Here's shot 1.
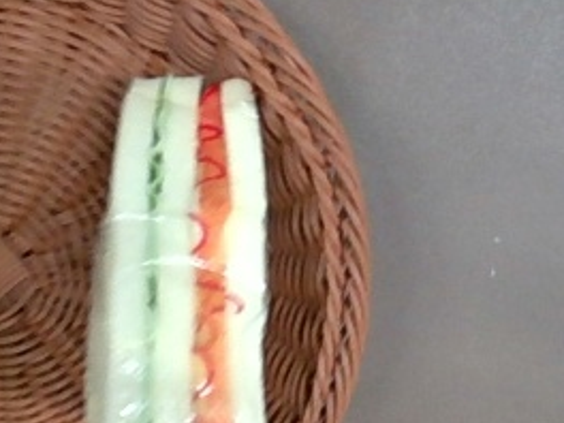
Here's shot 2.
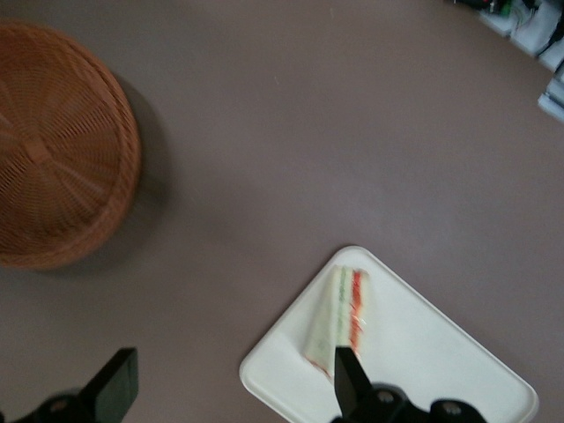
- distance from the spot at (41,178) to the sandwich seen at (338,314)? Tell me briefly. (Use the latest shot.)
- Estimated: 0.441 m.
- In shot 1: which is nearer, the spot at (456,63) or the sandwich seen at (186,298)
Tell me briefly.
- The sandwich seen at (186,298), by the look of it.
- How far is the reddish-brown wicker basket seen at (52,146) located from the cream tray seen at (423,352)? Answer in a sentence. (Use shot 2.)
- I'd say 0.581 m.
